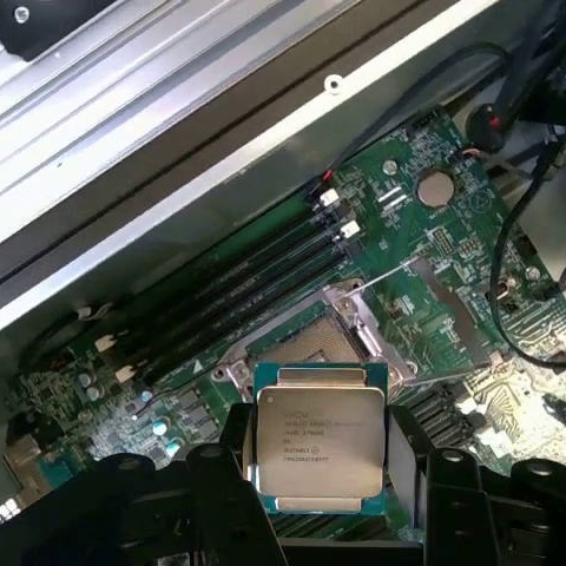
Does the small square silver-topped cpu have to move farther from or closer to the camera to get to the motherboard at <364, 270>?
farther

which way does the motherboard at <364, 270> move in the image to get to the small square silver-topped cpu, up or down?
down

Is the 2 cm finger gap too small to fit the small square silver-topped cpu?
yes

